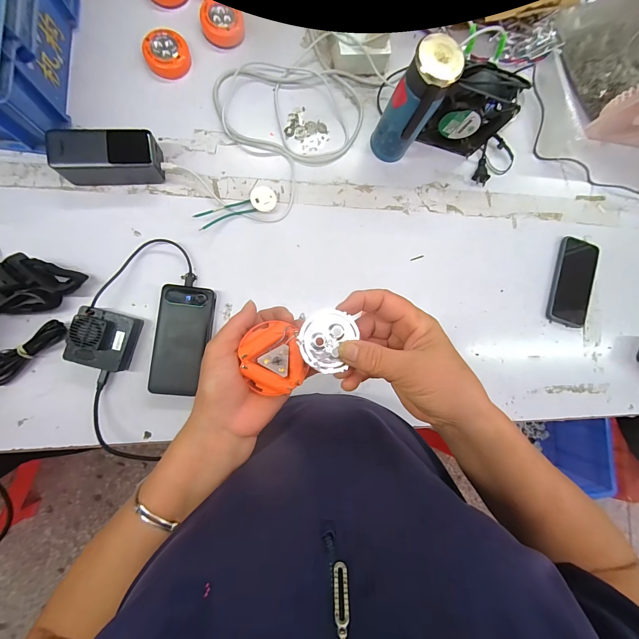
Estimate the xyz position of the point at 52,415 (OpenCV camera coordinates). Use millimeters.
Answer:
(-376, 136, 417)

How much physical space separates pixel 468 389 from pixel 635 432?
1.128m

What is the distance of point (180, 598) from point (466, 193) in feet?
2.063

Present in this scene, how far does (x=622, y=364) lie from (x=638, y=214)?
1.001 feet

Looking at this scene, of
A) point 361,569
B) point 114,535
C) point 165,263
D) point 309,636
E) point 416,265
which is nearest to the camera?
point 309,636

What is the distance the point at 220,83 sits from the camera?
48.1cm

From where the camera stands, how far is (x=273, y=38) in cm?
50.4

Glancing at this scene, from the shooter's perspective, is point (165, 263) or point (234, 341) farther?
point (165, 263)

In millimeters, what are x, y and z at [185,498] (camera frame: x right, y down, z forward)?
(-106, 142, 235)

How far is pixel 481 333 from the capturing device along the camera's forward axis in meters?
0.521

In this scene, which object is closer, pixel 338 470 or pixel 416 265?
pixel 338 470

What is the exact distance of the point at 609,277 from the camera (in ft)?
1.840

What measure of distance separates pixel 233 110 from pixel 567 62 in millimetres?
634

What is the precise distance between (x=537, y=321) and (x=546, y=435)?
508 millimetres

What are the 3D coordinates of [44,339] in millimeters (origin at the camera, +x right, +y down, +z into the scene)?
(-372, 28, 401)

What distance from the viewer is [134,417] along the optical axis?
43.8 centimetres

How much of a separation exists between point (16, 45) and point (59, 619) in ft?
1.900

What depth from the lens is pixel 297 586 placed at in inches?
6.80

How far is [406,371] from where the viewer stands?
210 mm

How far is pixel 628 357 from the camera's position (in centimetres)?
57.6

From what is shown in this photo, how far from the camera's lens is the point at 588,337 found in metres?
0.557

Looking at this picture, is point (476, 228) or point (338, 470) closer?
point (338, 470)

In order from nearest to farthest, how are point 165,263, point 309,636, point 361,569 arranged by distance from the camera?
point 309,636, point 361,569, point 165,263
